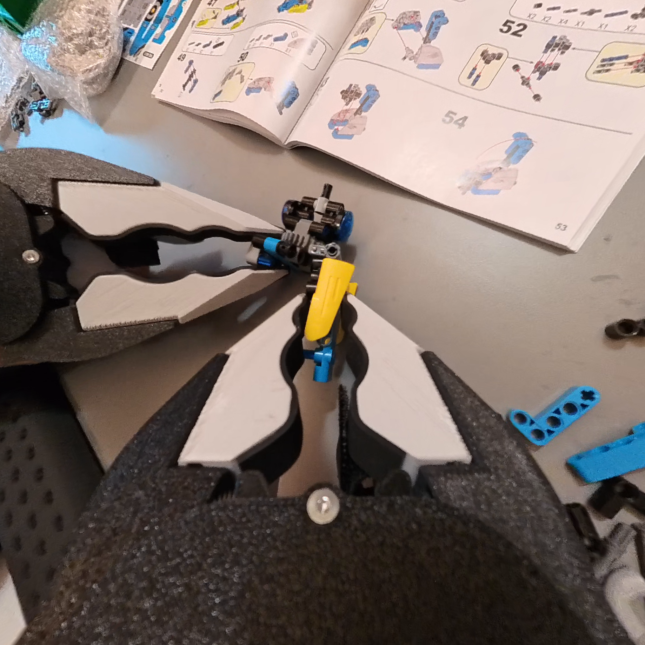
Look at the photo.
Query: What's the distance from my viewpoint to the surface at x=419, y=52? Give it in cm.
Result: About 16.2 centimeters.
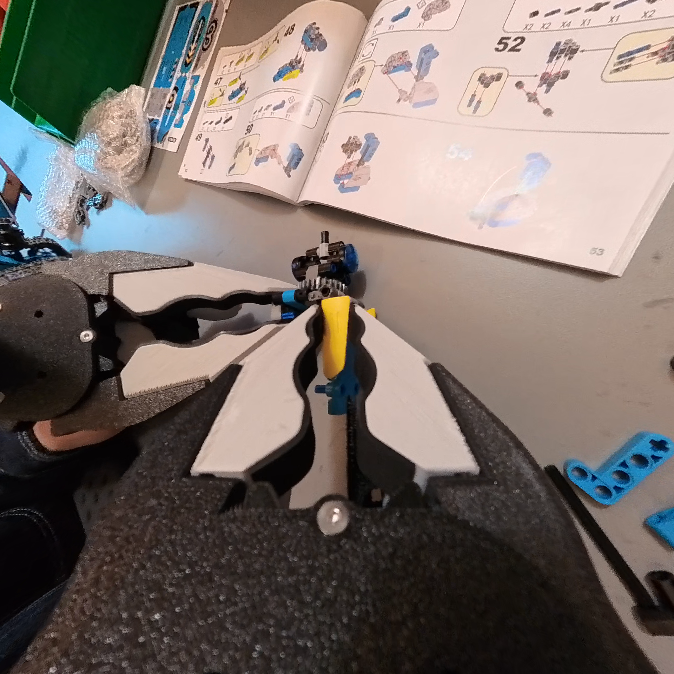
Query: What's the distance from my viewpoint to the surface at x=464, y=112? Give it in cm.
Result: About 14.7 centimeters.
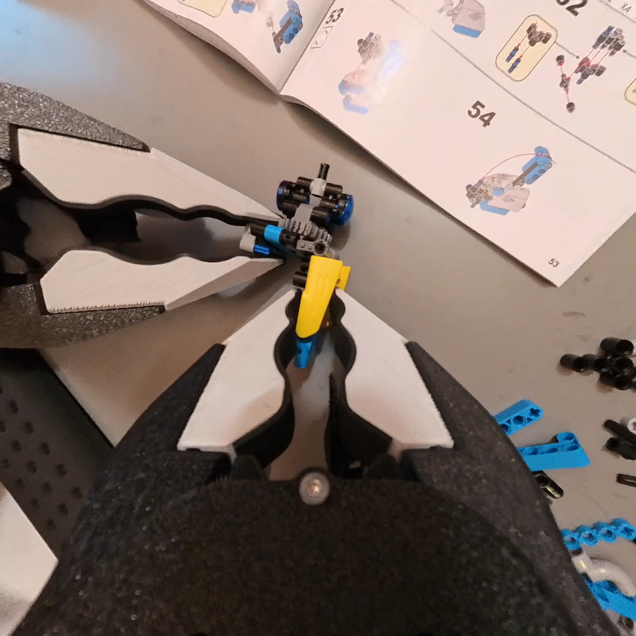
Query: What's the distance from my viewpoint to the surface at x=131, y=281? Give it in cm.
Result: About 11.5 centimeters.
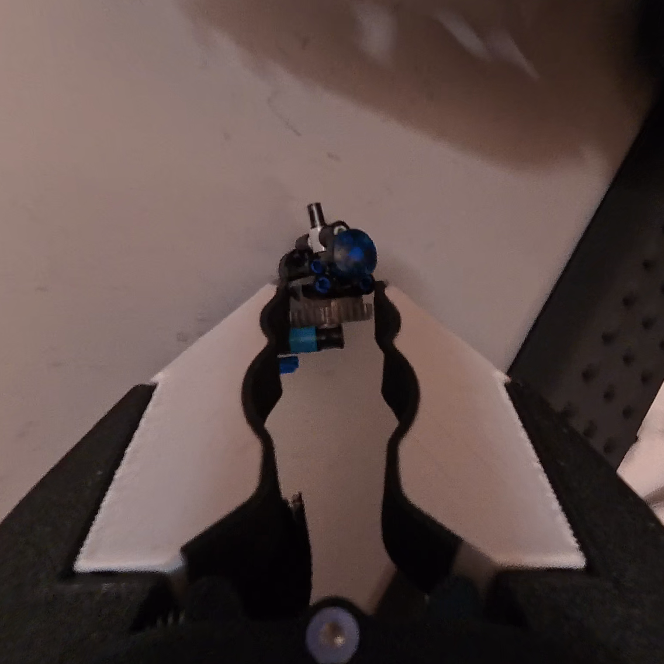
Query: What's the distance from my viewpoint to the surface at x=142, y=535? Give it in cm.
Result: About 6.6 centimeters.
